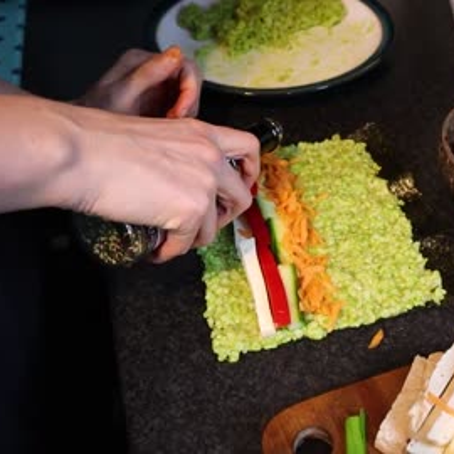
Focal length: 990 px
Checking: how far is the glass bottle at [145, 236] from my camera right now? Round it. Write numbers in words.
sixty-nine centimetres
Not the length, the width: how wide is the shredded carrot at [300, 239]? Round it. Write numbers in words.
three centimetres
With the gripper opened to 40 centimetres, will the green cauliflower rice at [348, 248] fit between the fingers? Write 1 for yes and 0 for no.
1
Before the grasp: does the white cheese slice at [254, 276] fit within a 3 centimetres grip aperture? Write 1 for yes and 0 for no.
1
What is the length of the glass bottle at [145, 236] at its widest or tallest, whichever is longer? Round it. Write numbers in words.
sixteen centimetres
